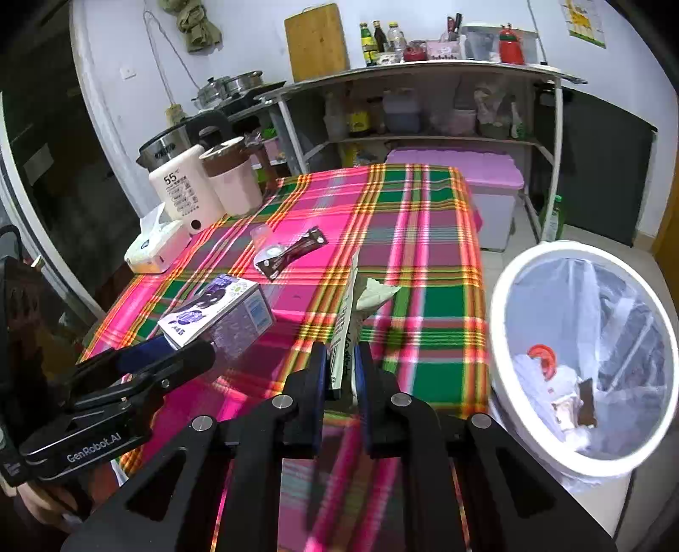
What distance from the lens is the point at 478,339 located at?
0.177 m

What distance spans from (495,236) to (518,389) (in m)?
0.895

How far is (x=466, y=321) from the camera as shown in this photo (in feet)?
0.625

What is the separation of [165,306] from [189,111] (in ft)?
4.692

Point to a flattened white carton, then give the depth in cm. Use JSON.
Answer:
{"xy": [352, 314], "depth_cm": 13.2}

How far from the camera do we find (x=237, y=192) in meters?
0.407

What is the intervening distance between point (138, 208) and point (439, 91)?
1.622 m

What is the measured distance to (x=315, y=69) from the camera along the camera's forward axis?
37.16 inches

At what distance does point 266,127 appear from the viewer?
92.4cm

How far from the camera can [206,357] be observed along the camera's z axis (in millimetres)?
136

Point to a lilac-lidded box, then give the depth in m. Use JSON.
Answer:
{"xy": [480, 178], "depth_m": 0.710}

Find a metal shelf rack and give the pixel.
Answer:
(453, 68)

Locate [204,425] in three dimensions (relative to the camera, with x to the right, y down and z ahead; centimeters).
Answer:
(-4.0, 4.1, 6.3)

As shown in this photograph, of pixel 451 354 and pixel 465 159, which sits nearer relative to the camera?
pixel 451 354

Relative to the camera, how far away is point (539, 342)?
243mm

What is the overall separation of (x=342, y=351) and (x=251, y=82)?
1.328m

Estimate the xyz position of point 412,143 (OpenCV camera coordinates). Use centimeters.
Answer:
(34.4, -65.3, 103.9)

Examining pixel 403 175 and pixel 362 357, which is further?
pixel 403 175

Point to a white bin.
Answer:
(586,353)

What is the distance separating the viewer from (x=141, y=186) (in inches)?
39.44

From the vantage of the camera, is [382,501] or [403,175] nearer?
[382,501]
